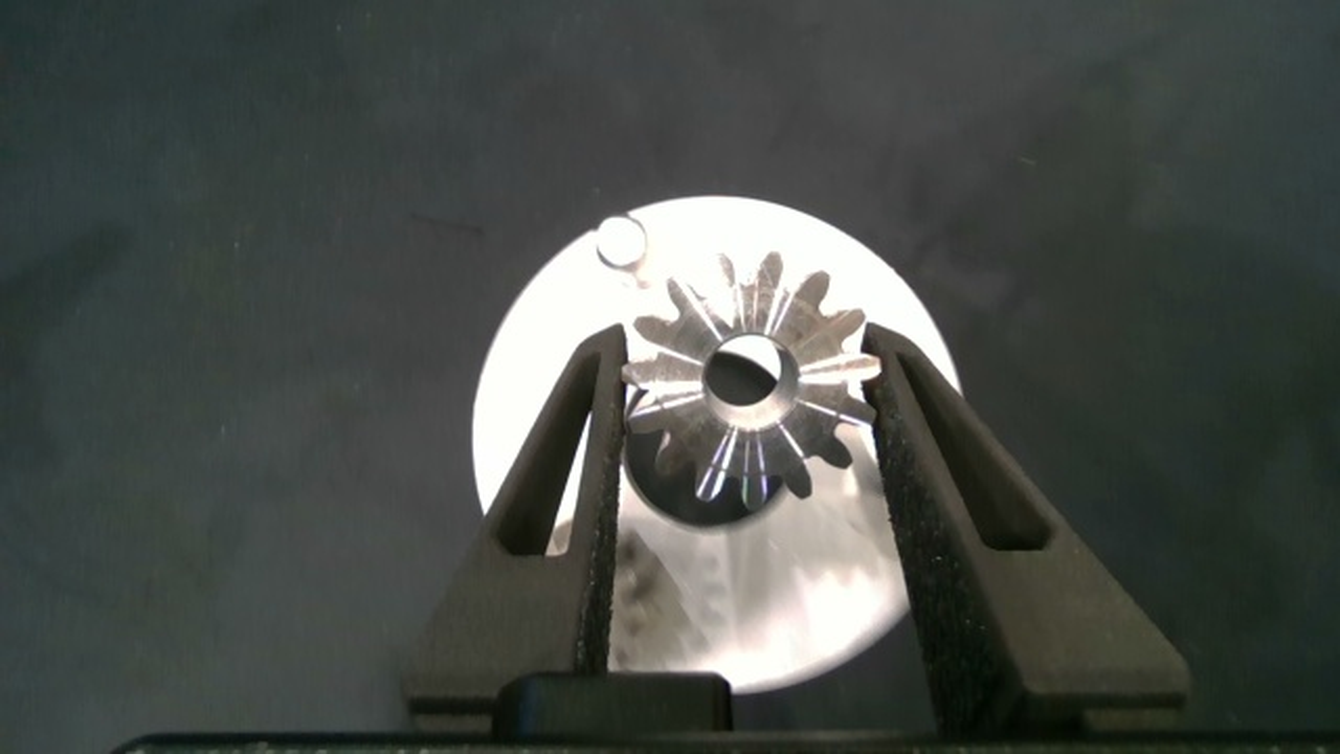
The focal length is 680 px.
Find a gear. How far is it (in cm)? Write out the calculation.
Pixel: (746, 442)
Endpoints: (642, 389), (878, 371)
Size in pixels = √((878 − 642)² + (389 − 371)²) = 237 px
Actual size ≈ 3.8 cm
Distance from the camera = focal length × actual size ÷ size in pixels = 680 × 3.8 ÷ 237 = 10.9 cm
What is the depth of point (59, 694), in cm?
22.1
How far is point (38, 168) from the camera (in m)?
0.236
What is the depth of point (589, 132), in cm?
21.2
